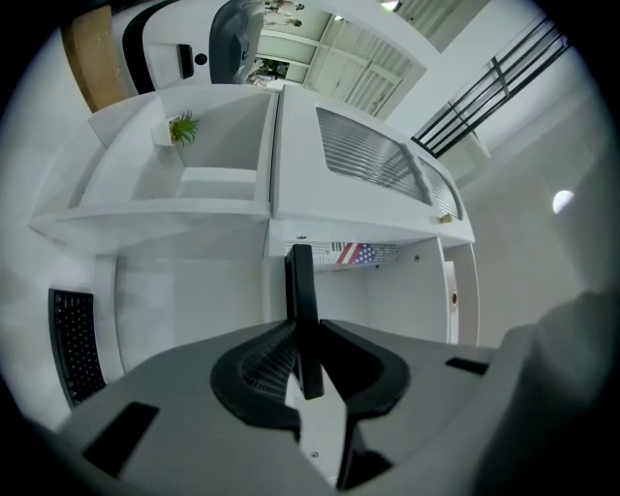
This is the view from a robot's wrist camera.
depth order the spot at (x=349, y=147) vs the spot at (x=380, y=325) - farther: the spot at (x=380, y=325)
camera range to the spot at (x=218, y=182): 39.8 centimetres
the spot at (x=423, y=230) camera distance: 20.9 centimetres
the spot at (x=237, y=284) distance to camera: 36.5 centimetres
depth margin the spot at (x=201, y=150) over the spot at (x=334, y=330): 20.2 centimetres
